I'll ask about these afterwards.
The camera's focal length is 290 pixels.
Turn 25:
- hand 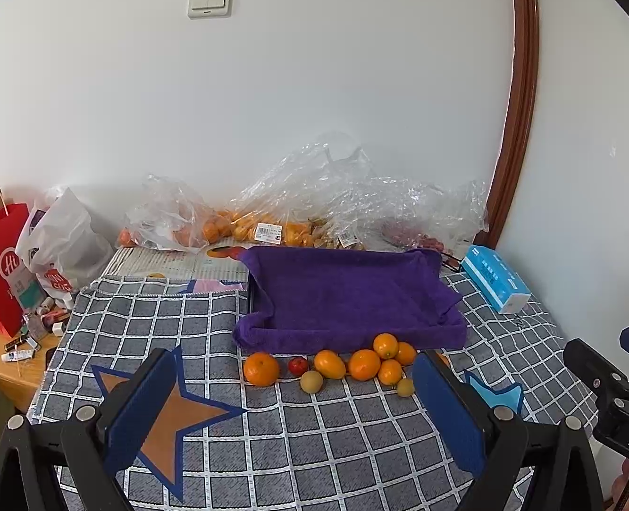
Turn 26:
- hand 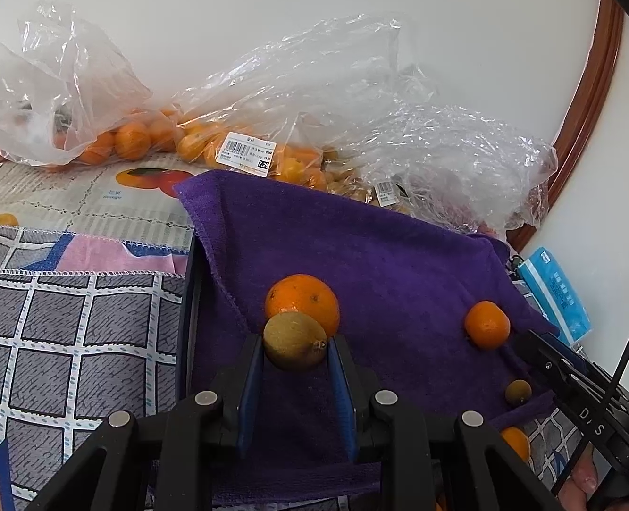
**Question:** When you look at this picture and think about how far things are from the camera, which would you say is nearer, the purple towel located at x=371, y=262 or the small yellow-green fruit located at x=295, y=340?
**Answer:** The small yellow-green fruit

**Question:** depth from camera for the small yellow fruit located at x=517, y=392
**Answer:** ~17.3 centimetres

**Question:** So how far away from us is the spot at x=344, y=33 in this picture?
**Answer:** ~22.8 centimetres

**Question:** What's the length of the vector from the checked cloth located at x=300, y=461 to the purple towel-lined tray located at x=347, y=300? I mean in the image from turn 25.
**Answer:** ~27.2 centimetres

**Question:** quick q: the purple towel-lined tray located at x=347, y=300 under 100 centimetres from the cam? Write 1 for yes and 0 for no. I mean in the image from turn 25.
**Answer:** 1

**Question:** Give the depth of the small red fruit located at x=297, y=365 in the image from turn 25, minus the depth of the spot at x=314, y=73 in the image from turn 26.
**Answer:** 6.0 centimetres

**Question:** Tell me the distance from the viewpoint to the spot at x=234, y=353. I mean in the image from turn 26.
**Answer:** ~13.3 centimetres

